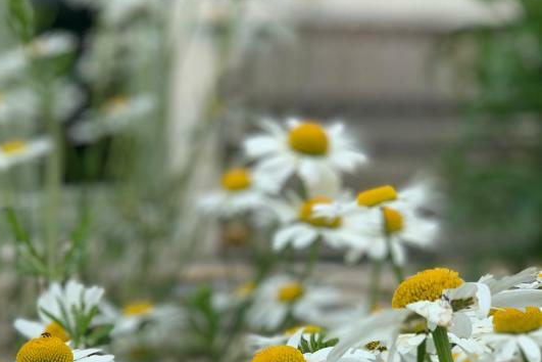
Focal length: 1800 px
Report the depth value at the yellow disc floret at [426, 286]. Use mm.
522 mm, roughly.
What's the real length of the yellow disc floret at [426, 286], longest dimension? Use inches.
My estimate is 0.8 in.
